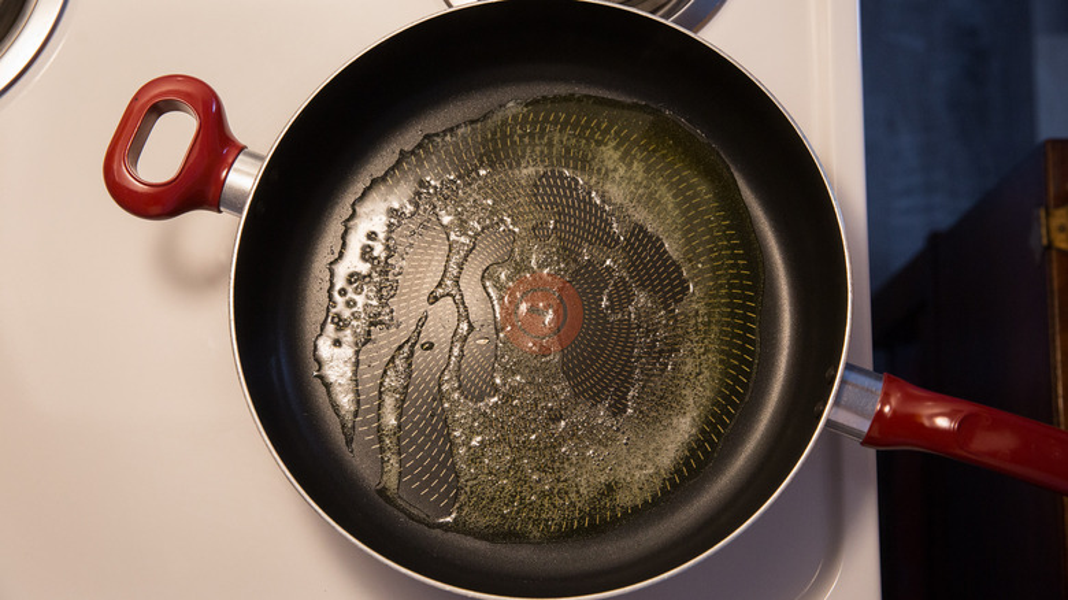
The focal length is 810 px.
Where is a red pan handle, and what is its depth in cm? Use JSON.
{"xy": [195, 163], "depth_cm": 37.4}
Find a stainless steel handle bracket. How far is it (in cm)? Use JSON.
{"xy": [856, 402], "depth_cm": 37.6}
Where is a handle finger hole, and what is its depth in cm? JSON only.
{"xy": [162, 141], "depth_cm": 42.6}
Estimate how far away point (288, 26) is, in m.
0.432
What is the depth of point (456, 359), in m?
0.425
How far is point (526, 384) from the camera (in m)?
0.421
